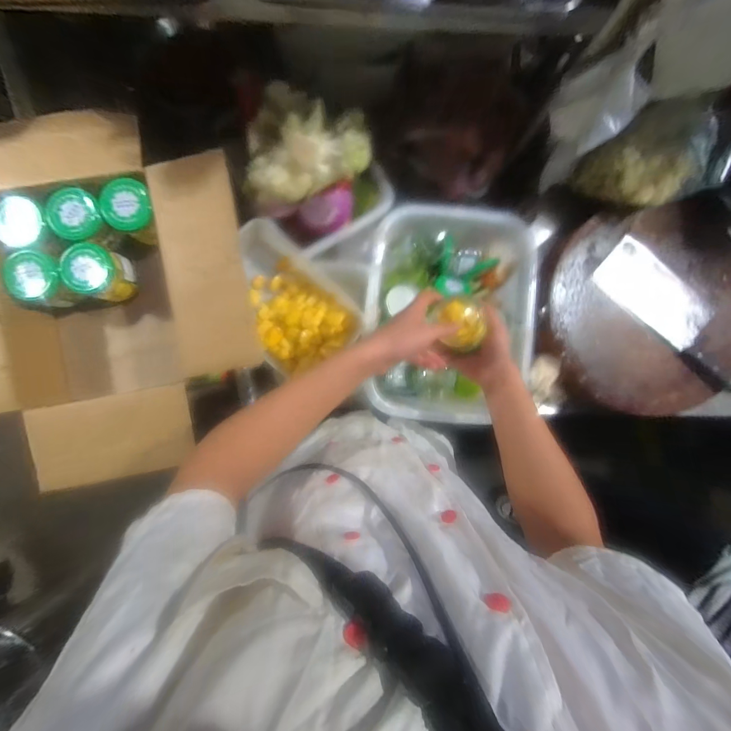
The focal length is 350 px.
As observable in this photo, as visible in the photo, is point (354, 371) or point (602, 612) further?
point (354, 371)

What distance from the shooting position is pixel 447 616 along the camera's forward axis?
23.5 cm

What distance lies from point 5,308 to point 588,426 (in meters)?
1.810

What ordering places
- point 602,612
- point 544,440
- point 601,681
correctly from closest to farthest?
1. point 601,681
2. point 602,612
3. point 544,440

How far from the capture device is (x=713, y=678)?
8.22 inches

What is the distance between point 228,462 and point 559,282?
68.2 centimetres

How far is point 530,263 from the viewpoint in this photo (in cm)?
65.5

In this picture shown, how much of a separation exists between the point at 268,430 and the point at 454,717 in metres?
0.278

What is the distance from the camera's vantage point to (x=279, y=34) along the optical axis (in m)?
0.708

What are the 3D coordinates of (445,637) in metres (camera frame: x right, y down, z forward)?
(0.051, 0.175, 0.225)

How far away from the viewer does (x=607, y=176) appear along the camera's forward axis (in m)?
0.690

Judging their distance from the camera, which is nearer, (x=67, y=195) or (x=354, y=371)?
(x=354, y=371)

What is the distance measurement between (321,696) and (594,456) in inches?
66.98

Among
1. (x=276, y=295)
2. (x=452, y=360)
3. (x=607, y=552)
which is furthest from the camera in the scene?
(x=276, y=295)

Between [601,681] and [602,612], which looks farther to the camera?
[602,612]

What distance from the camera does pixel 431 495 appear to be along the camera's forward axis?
0.356 metres

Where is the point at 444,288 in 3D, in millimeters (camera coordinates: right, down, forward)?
(159, -156, 703)

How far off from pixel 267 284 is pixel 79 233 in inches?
10.59

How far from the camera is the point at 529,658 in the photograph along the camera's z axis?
196 mm

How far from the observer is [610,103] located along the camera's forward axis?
0.506 meters

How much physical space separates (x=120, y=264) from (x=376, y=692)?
0.593m

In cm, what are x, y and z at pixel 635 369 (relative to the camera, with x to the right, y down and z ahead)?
(53.7, 0.7, 69.5)

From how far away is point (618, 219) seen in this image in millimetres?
697
